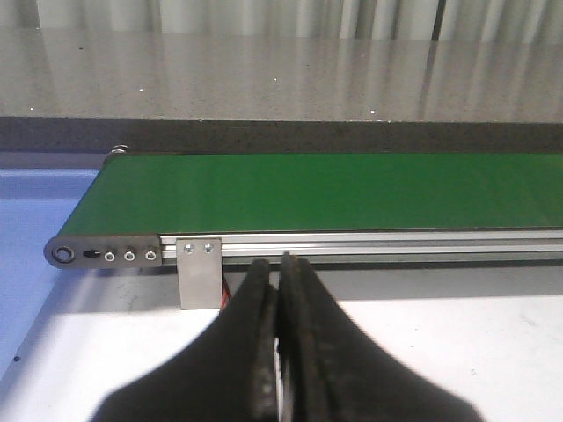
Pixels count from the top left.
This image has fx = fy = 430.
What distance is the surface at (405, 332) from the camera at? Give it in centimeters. 34.2cm.
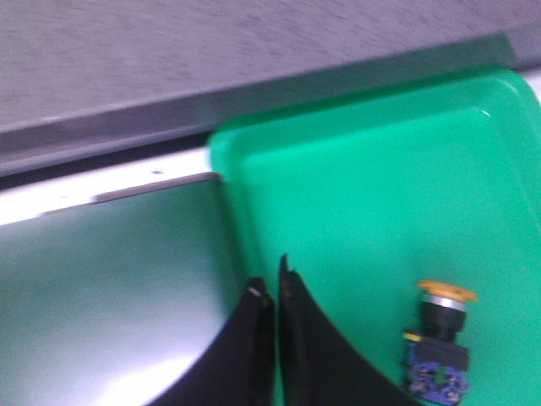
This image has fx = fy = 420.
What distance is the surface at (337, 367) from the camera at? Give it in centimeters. 7.0cm.
